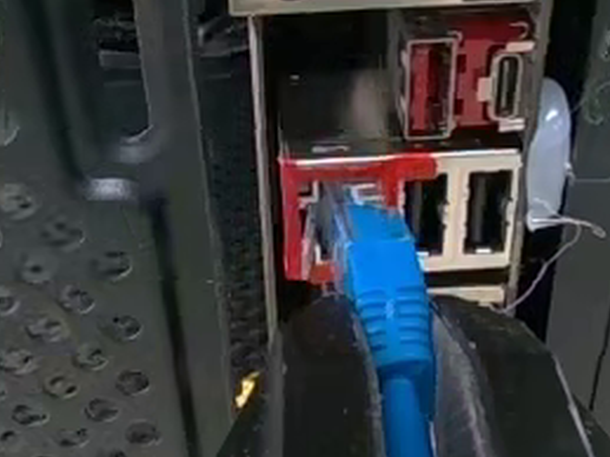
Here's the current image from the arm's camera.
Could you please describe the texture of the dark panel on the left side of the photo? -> The lower part of the dark panel is covered with many small, roundish dimples or holes.
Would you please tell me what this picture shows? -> A black gripper is holding a blue cable connector up to a red-marked port on a panel of connectors.
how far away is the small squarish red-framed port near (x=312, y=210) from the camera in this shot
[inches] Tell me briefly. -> Somewhere near 4.9 inches.
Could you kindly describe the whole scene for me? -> Two dark gripper fingers reach up from the bottom of the view, holding a blue cable with its plug at a red-outlined port. Around it are other ports, including red ones above and pale-framed ones to the right. A dark panel with a dimpled or perforated surface fills the left side, and a pale, translucent object with a thin strand hangs at the right.
